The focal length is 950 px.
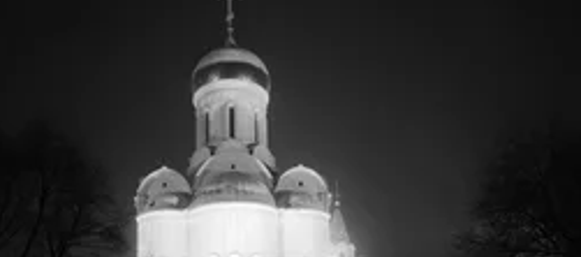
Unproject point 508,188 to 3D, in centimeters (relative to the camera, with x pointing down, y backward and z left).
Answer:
(203, -3162, -733)

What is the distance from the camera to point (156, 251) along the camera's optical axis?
69647 mm

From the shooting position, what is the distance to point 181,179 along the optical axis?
72253mm

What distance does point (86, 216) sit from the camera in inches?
1337

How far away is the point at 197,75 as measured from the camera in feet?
255

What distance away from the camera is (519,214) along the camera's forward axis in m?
31.2

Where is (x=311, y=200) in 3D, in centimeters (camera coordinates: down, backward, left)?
(531, -7035, -155)

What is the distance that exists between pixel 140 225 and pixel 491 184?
146 ft

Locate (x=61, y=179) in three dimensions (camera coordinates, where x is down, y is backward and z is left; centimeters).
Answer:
(177, -3349, 786)

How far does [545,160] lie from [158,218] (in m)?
43.2

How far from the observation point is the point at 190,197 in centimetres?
7076

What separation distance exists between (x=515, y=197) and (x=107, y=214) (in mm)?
14532

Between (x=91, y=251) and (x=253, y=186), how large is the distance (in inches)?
1301

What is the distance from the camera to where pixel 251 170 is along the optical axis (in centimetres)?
6978

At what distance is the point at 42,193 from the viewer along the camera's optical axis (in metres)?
33.5

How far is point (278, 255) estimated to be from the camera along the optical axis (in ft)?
222
